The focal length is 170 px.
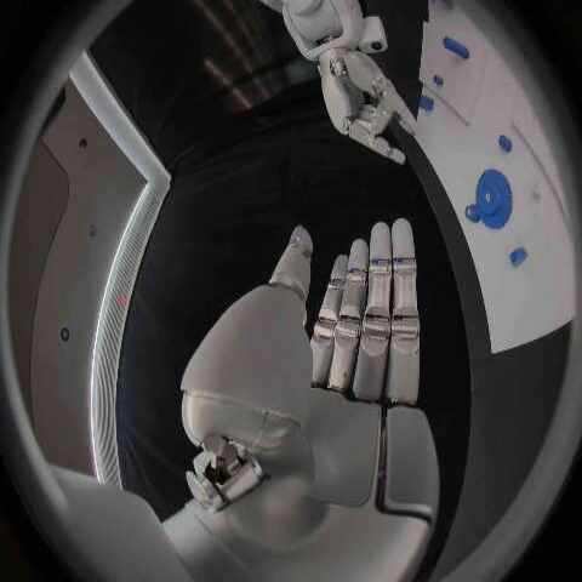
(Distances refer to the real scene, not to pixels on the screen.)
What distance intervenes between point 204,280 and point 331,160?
0.956m

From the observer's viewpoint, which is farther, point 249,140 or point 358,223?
point 249,140

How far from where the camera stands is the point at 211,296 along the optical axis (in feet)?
2.523

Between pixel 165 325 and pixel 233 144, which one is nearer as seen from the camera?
pixel 165 325

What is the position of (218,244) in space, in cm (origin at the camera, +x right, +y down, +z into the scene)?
(-42.4, -21.3, 87.0)

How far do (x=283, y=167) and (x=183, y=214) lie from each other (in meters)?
0.810

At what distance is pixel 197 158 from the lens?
4.102 ft

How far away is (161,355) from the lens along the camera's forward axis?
0.720 meters

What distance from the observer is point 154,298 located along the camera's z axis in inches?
34.07

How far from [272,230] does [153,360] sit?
91.3 cm

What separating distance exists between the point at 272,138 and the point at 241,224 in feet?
2.535

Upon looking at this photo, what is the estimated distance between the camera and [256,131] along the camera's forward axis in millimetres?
1216

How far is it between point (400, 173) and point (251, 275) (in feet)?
3.101

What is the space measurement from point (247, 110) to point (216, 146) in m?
0.403

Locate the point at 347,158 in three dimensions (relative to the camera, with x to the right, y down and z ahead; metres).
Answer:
(0.343, -0.677, 0.890)

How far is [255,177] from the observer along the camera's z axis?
1007 mm

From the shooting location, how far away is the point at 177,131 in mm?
988

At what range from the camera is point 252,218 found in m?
0.875

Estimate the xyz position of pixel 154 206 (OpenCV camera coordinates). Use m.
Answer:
(-1.309, -0.637, 1.152)

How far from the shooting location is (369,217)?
0.713 meters

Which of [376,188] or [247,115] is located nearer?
[376,188]
